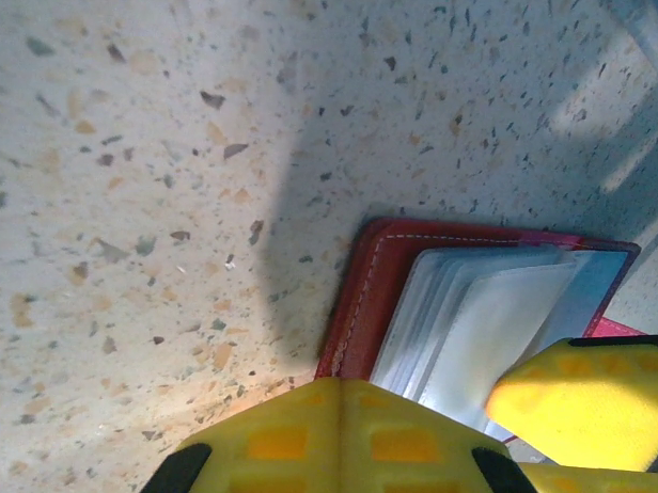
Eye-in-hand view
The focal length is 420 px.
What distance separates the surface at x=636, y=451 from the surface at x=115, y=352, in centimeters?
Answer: roughly 15.7 centimeters
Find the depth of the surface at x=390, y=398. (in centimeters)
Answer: roughly 7.8 centimeters
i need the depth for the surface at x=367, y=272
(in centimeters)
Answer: roughly 8.6 centimeters
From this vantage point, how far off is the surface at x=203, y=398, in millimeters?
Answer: roughly 78 millimeters
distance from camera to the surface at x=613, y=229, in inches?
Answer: roughly 6.8 inches
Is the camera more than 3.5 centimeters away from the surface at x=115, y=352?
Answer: yes
